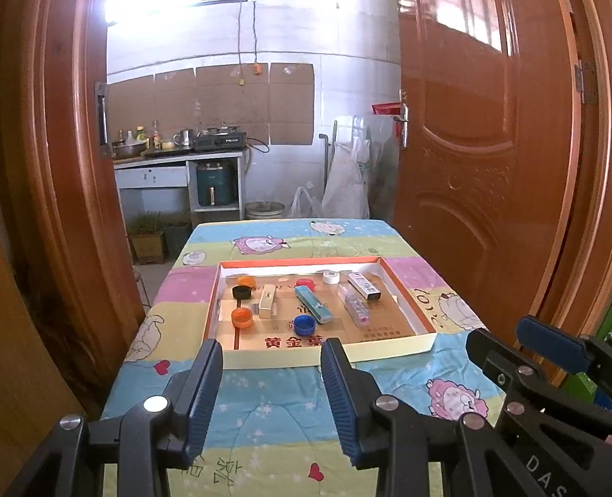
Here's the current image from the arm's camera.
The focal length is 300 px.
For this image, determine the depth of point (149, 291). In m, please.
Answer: About 1.60 m
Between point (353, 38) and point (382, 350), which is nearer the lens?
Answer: Point (382, 350)
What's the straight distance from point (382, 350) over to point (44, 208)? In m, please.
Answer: About 0.41 m
